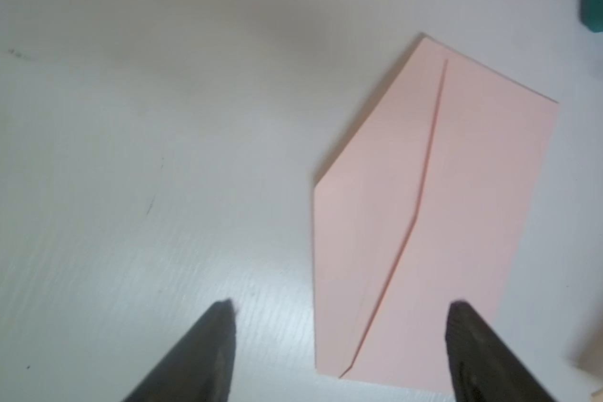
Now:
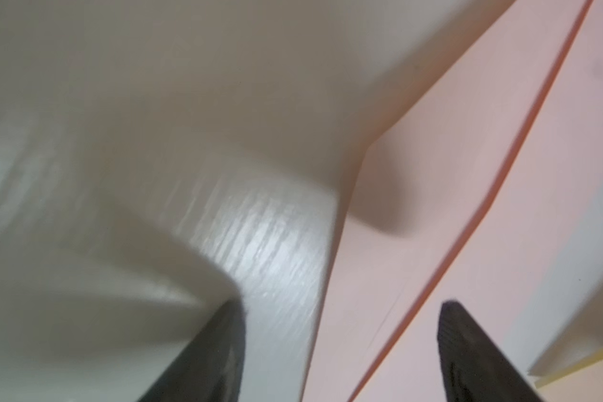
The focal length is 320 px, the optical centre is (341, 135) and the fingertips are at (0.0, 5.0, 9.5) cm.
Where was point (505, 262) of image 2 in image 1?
[459, 261]
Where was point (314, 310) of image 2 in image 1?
[309, 294]
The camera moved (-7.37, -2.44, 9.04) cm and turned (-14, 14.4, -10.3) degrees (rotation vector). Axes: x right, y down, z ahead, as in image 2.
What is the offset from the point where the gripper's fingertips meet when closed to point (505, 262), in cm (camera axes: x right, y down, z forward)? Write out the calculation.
Same point in image 1: (459, 261)
Lens distortion: small
With the camera's turn undone = (459, 261) rotated by (14, -14.4, 10.3) degrees = (354, 183)
Disparity in x = 354 - 505 = -151 px
Pixels from centre = 354 - 341 = 13 px
Depth = (focal length * move right - pixels from centre * move ahead) / disparity = (320 * (-7.37) - 13 * 9.04) / (-151) = (-2358.4 - 117.52) / (-151) = -2475.92 / (-151) = 16.4 cm
Right of the camera ~ 8.4 cm
Down from the camera ~ 6.1 cm
Offset = (right, down, depth) - fingertips = (8.4, 6.1, 16.4) - (0.0, 5.0, 9.5) = (8.4, 1.1, 6.9) cm
If I closed now, would that point be between the fingertips? no
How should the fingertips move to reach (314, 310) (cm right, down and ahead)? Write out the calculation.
Same point in image 1: (309, 294)
Lens distortion: small
With the camera's turn undone = (309, 294) rotated by (14, -14.4, 10.3) degrees = (209, 198)
Disparity in y = 198 - 310 = -112 px
Pixels from centre = 198 - 135 = 63 px
Depth = (focal length * move down - pixels from centre * move ahead) / disparity = (320 * (-2.44) - 63 * 9.04) / (-112) = (-780.8 - 569.52) / (-112) = -1350.32 / (-112) = 12.1 cm
Right of the camera ~ -1.0 cm
Down from the camera ~ 6.2 cm
Offset = (right, down, depth) - fingertips = (-1.0, 6.2, 12.1) - (0.0, 5.0, 9.5) = (-1.0, 1.2, 2.6) cm
If I closed now, would that point be between the fingertips? no
